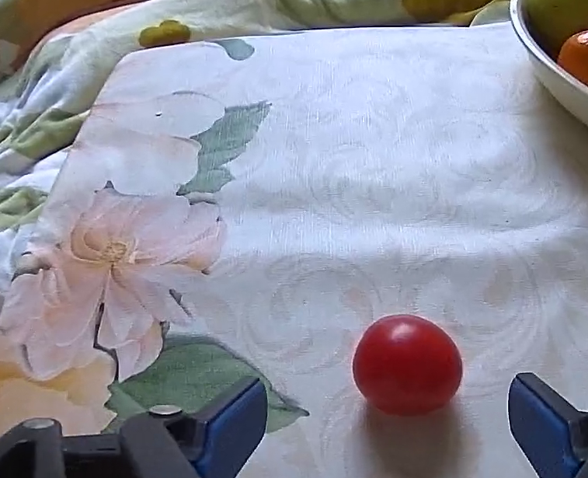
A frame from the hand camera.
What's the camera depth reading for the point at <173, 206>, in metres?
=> 0.246
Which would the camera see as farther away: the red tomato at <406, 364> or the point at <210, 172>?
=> point at <210, 172>
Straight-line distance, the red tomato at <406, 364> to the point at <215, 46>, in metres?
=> 0.245
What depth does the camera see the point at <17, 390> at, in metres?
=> 0.192
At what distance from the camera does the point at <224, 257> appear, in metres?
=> 0.222
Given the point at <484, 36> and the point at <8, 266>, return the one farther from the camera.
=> point at <8, 266>
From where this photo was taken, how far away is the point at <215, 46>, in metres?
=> 0.335
